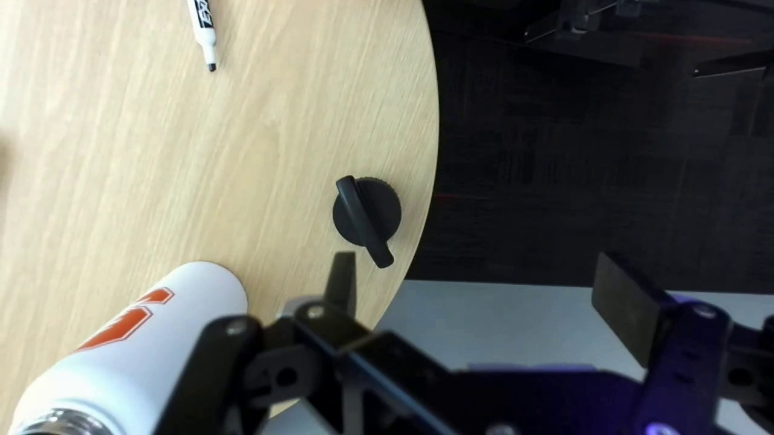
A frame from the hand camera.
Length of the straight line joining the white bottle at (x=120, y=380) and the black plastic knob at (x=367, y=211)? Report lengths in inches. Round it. 9 inches
